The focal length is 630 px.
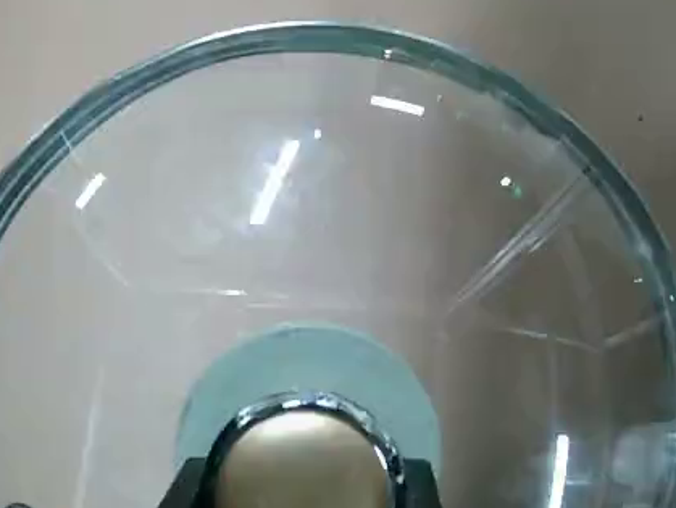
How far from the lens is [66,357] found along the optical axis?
207mm

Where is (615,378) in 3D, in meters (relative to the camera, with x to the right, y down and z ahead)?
(0.089, 0.040, 0.198)

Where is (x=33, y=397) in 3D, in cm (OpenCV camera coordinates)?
(-9.9, 4.7, 20.1)

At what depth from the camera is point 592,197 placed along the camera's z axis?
0.187 metres

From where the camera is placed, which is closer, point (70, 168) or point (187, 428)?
point (187, 428)

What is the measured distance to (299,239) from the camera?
22.1 centimetres

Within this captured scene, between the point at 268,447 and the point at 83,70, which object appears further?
the point at 83,70

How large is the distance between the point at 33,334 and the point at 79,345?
0.051ft

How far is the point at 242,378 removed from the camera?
143 millimetres

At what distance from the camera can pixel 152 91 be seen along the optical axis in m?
0.185

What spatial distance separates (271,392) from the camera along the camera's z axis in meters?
0.138

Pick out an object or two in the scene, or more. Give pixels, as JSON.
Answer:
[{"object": "glass lid", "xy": [307, 178]}]

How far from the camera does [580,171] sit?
0.186 m

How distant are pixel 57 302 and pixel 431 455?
0.131m

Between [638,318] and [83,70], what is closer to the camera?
[638,318]

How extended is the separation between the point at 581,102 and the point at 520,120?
32.2 cm

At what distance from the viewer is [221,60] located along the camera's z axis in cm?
18.4

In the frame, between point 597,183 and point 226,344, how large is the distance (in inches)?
5.21
